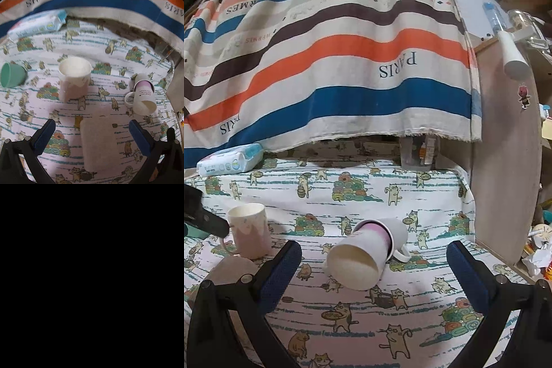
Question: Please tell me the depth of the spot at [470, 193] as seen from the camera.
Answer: 0.374 m

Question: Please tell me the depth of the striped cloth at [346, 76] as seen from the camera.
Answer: 0.311 m

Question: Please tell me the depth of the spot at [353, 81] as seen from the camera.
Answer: 0.320 m

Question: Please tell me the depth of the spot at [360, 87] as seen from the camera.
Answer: 0.332 m

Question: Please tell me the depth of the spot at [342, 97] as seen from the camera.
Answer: 0.317 m

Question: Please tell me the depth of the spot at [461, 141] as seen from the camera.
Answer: 0.417 m

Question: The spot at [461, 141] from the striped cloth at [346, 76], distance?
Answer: 0.333 m

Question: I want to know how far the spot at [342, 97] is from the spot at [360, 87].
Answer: 0.049 m

